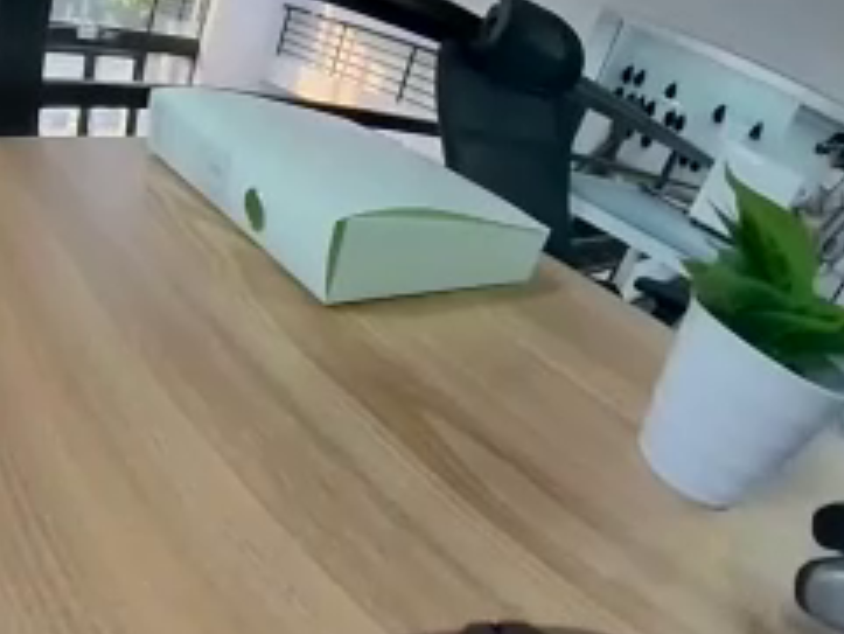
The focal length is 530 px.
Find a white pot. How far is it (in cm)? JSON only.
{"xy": [730, 418], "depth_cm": 25.5}
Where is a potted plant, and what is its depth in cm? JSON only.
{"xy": [768, 359], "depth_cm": 23.5}
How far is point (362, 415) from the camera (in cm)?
24.6
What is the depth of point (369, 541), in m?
0.187
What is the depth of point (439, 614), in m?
0.172
